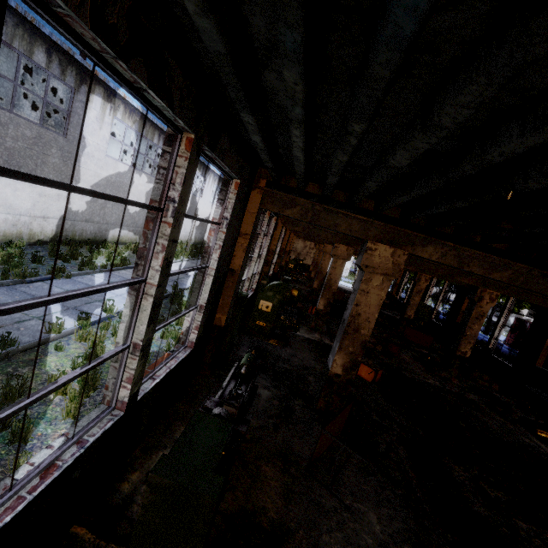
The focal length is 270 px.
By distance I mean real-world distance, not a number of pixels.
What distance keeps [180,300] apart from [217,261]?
5866mm

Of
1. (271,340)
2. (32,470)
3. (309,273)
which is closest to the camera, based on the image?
(32,470)

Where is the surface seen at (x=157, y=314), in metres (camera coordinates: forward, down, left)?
(3.20, 0.47, 1.36)

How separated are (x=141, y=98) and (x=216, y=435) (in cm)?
288

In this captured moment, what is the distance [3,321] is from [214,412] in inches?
245

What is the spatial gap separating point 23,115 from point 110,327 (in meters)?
29.9

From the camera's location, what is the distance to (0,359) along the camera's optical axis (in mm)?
4875

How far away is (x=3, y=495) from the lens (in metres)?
2.02

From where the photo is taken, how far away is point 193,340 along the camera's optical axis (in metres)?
5.10

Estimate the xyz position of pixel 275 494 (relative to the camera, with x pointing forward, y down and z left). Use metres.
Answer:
(3.88, 3.12, -0.02)

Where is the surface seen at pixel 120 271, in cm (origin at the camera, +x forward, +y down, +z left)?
(1222, -10, 685)

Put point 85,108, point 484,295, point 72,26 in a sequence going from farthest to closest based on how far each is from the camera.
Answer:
point 85,108
point 484,295
point 72,26

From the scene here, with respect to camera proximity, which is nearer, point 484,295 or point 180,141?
point 180,141

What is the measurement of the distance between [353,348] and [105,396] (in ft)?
14.7

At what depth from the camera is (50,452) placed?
247cm

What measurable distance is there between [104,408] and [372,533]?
12.8 feet

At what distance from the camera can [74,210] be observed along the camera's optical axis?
44.8 ft

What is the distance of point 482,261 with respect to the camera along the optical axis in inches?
212

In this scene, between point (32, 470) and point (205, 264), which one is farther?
point (205, 264)

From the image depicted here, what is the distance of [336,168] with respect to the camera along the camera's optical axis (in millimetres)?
3490

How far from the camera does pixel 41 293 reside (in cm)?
792

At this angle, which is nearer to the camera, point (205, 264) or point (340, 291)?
point (205, 264)

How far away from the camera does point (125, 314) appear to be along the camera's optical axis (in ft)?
9.97
